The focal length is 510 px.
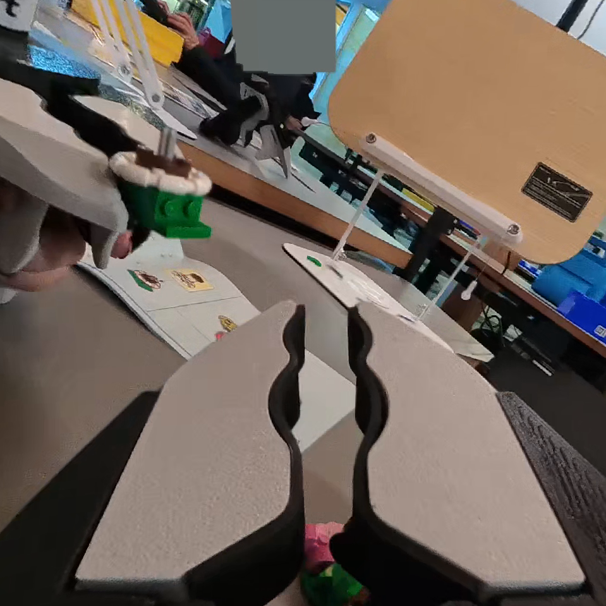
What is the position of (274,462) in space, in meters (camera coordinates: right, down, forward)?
(-0.004, 0.026, 0.079)

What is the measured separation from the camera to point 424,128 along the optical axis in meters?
0.60

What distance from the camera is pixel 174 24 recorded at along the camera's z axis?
233.7cm

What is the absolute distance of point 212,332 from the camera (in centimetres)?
34.8

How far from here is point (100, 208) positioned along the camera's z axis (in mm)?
150

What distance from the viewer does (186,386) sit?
97 millimetres

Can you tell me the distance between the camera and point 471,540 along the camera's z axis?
0.213 feet

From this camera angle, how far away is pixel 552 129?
1.897ft

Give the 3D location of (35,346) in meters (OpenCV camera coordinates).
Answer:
(-0.124, 0.022, 0.243)

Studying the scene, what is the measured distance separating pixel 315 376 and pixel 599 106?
1.542ft

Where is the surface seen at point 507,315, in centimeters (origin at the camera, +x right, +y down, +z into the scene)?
(83.0, 6.4, 201.9)

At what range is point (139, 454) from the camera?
0.08m

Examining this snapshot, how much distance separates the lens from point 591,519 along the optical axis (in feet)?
0.22
